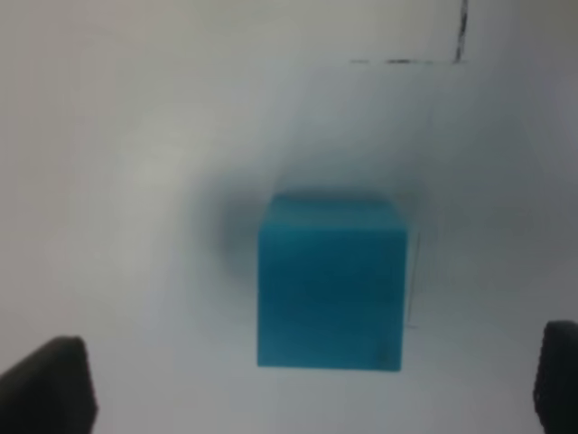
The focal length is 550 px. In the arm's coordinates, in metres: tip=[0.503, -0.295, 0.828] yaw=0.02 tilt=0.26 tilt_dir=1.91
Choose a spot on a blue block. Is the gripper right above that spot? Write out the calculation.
Blue block: pixel (331, 253)
Going straight down, the gripper lands at: (305, 308)
Offset right in the image ≈ 0.006 m
Offset up in the image ≈ 0.016 m
Image right, in the arm's axes = (cos(yaw), sin(yaw)) = (cos(0.02), sin(0.02)) = (1.000, 0.020)
Image up, in the arm's axes = (-sin(yaw), cos(yaw)) = (-0.020, 1.000)
Move = offset right * image right + offset up * image up = 0.006 * (1.000, 0.020) + 0.016 * (-0.020, 1.000) = (0.006, 0.016) m
Goal = tip + move = (0.503, -0.295) + (0.006, 0.016) = (0.509, -0.279) m
Length of the move = sqrt(0.006^2 + 0.016^2) = 0.017 m
Lined up (within 0.02 m)? 0.017 < 0.02, so yes
